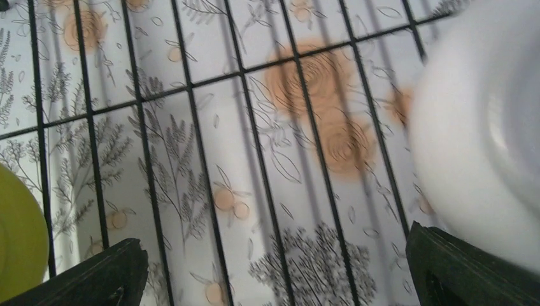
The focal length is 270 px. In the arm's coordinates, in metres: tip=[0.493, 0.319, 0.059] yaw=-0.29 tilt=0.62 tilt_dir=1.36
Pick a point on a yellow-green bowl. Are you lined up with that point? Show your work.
Yellow-green bowl: at (23, 226)
Spot straight below the gripper: (283, 237)
Gap right in the picture ≈ -0.097 m
Gap up in the picture ≈ 0.008 m
Picture right, in the arm's axes = (cos(yaw), sin(yaw)) = (cos(-0.29), sin(-0.29)) = (0.958, -0.286)
Picture up, in the arm's axes = (-sin(yaw), cos(yaw)) = (0.286, 0.958)
Move = gap right × picture right + gap up × picture up = -0.097 × (0.958, -0.286) + 0.008 × (0.286, 0.958) = (-0.091, 0.035) m
Target = tip + move = (0.493, 0.319) + (-0.091, 0.035) = (0.402, 0.354) m
Distance to move = √((-0.091)² + 0.035²) = 0.097 m
Lined up (within 0.02 m)? 0.097 ≥ 0.02, so no
